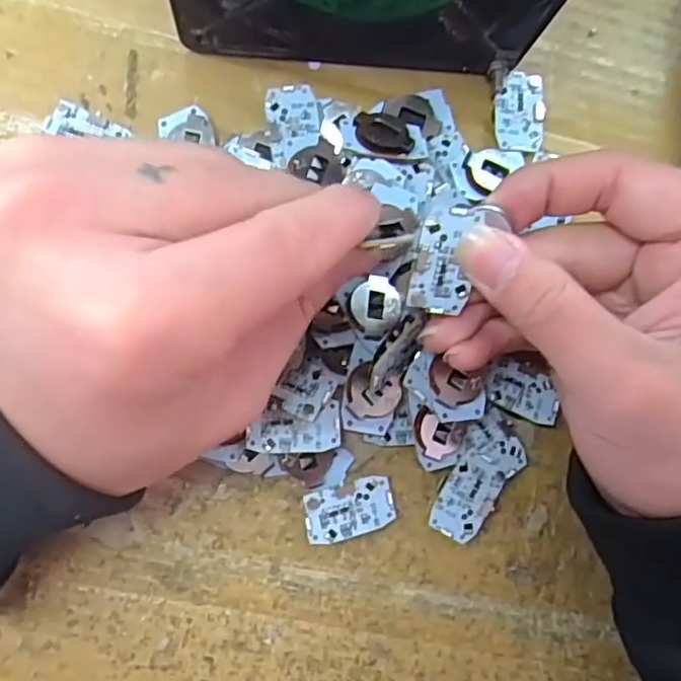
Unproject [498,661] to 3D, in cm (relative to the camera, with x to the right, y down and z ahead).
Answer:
(5.3, 10.9, 21.3)

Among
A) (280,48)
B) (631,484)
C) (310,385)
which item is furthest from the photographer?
(280,48)

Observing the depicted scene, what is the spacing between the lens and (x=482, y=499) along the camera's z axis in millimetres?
212

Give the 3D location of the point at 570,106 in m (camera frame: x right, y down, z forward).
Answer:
(0.086, -0.087, 0.235)

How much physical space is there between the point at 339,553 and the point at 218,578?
0.040 metres

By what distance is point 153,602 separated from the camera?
20.2 cm

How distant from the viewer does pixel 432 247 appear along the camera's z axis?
17.0cm

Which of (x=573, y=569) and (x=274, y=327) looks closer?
(x=274, y=327)

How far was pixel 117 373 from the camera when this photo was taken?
110 millimetres

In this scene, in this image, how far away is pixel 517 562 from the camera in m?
0.217

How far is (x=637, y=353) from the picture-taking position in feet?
0.485

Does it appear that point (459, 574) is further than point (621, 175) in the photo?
Yes

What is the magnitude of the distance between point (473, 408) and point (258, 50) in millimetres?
145

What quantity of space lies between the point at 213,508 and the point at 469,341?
0.328ft

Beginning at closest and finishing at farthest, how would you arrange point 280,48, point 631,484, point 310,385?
point 631,484 < point 310,385 < point 280,48

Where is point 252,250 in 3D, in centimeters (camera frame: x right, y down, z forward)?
(-1.8, -1.8, 12.7)

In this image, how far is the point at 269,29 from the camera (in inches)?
8.40

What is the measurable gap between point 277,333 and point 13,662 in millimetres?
137

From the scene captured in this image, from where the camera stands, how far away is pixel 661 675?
179 millimetres

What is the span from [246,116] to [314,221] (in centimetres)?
9.8

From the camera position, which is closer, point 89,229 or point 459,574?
point 89,229

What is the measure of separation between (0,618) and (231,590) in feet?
0.234

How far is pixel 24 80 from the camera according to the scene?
8.40 inches
